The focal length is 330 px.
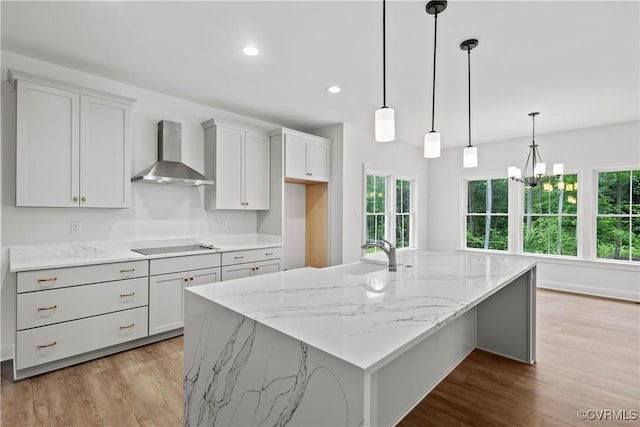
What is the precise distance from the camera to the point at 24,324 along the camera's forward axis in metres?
2.41

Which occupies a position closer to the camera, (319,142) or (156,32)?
(156,32)

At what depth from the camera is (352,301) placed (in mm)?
1493

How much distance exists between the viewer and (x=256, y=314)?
51.7 inches

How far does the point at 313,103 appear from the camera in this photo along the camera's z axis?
395 centimetres

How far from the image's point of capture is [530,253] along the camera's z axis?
5.72m

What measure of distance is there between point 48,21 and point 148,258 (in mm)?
1927

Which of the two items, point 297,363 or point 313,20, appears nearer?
point 297,363

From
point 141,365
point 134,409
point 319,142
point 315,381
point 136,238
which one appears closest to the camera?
point 315,381

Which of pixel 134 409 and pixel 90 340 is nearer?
pixel 134 409

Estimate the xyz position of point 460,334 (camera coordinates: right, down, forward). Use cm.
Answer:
(116, 100, 268)

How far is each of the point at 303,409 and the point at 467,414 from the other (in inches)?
60.2

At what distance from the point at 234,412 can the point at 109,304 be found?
79.0 inches

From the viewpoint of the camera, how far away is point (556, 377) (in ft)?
8.29

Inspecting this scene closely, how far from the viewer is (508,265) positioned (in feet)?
8.16

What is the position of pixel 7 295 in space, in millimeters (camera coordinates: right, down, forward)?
(-2630, 690, 2738)

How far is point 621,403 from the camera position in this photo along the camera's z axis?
218 centimetres

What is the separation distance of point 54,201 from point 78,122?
72 cm

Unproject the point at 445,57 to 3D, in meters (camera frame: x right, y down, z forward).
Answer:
(1.07, -1.33, 2.77)

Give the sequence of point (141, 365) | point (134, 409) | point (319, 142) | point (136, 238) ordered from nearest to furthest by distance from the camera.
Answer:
point (134, 409)
point (141, 365)
point (136, 238)
point (319, 142)

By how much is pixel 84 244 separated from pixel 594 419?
4.22 metres

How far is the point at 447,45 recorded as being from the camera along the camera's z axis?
2580 millimetres

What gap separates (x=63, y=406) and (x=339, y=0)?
3.17 m
